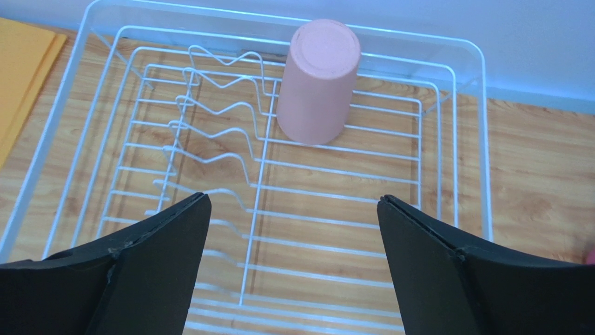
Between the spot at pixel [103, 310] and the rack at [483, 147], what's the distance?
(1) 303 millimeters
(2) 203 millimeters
(1)

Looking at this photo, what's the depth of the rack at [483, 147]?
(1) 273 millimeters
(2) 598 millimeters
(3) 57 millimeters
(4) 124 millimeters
(1)

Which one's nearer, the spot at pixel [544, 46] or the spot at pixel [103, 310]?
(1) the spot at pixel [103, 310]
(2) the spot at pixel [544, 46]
(1)

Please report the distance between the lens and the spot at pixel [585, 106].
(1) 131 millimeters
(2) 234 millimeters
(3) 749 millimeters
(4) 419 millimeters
(4)

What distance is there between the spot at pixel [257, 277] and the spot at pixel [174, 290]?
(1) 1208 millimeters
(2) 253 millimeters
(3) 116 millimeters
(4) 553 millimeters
(2)

